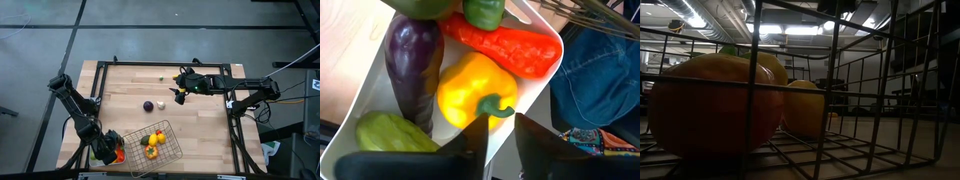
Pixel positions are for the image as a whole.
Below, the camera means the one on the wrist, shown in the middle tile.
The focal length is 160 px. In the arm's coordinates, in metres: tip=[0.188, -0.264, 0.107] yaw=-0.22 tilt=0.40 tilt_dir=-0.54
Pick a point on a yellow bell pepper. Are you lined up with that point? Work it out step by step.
Yellow bell pepper: at (475, 90)
Going straight down, the gripper lands at: (478, 97)
Gap right in the image ≈ -0.002 m
Gap up in the image ≈ 0.007 m
Image right, in the arm's axes = (cos(yaw), sin(yaw)) = (cos(-0.22), sin(-0.22)) = (0.976, -0.218)
Image up, in the arm's axes = (-sin(yaw), cos(yaw)) = (0.218, 0.976)
Move = gap right * image right + gap up * image up = -0.002 * (0.976, -0.218) + 0.007 * (0.218, 0.976) = (0.000, 0.007) m
New position = tip + move = (0.188, -0.264) + (0.000, 0.007) = (0.188, -0.257) m
Distance to move = sqrt(0.000^2 + 0.007^2) = 0.007 m
Lined up (within 0.02 m)? 0.007 < 0.02, so yes
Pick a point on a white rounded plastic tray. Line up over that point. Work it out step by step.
White rounded plastic tray: at (535, 95)
Going straight down, the gripper lands at: (478, 97)
Gap right in the image ≈ 0.057 m
Gap up in the image ≈ -0.008 m
Image right, in the arm's axes = (cos(yaw), sin(yaw)) = (cos(-0.22), sin(-0.22)) = (0.976, -0.218)
Image up, in the arm's axes = (-sin(yaw), cos(yaw)) = (0.218, 0.976)
Move = gap right * image right + gap up * image up = 0.057 * (0.976, -0.218) + (-0.008) * (0.218, 0.976) = (0.054, -0.020) m
New position = tip + move = (0.188, -0.264) + (0.054, -0.020) = (0.242, -0.284) m
Distance to move = sqrt(0.054^2 + (-0.020)^2) = 0.058 m
Lined up before the move (within 0.02 m)? 0.058 >= 0.02, so no
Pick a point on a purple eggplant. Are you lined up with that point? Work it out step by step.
Purple eggplant: at (414, 59)
Going straight down, the gripper lands at: (478, 97)
Gap right in the image ≈ -0.045 m
Gap up in the image ≈ 0.035 m
Image right, in the arm's axes = (cos(yaw), sin(yaw)) = (cos(-0.22), sin(-0.22)) = (0.976, -0.218)
Image up, in the arm's axes = (-sin(yaw), cos(yaw)) = (0.218, 0.976)
Move = gap right * image right + gap up * image up = -0.045 * (0.976, -0.218) + 0.035 * (0.218, 0.976) = (-0.036, 0.044) m
New position = tip + move = (0.188, -0.264) + (-0.036, 0.044) = (0.152, -0.220) m
Distance to move = sqrt((-0.036)^2 + 0.044^2) = 0.057 m
Lined up (within 0.02 m)? 0.057 >= 0.02, so no
